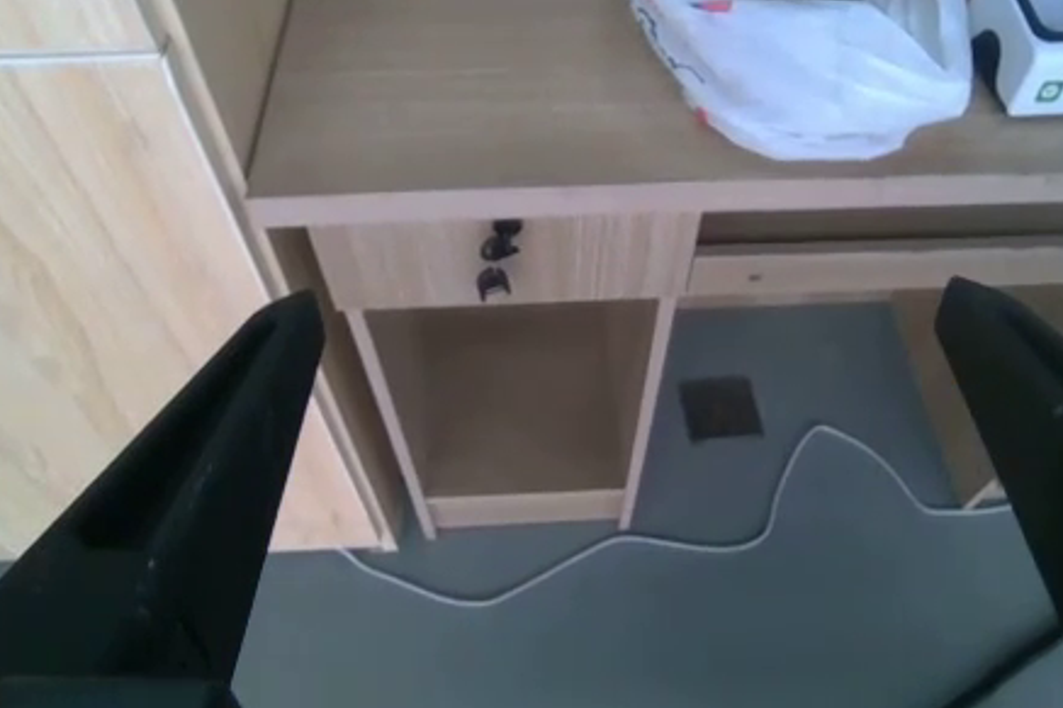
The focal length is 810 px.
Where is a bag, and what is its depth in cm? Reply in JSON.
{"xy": [813, 76], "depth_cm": 53.0}
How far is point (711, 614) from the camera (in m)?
1.076
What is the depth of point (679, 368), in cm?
127.9
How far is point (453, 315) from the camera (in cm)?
116.9
